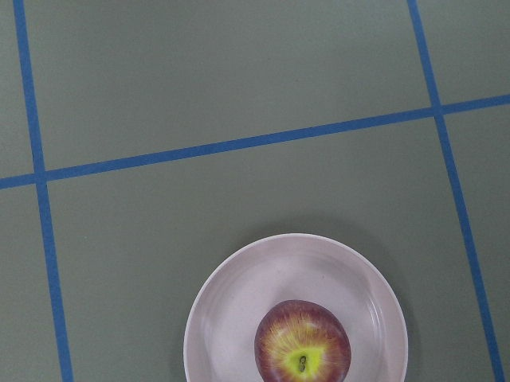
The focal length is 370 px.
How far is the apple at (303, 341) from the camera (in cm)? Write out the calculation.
Actual size ≈ 7.3 cm
Edges: (255, 341), (348, 341)
Apparent size = 348 - 255 = 93 px
Depth = focal length × actual size / apparent size = 370 × 7.3 / 93 = 29.0 cm
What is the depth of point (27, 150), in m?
0.356
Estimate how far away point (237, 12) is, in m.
0.383
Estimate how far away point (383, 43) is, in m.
0.389
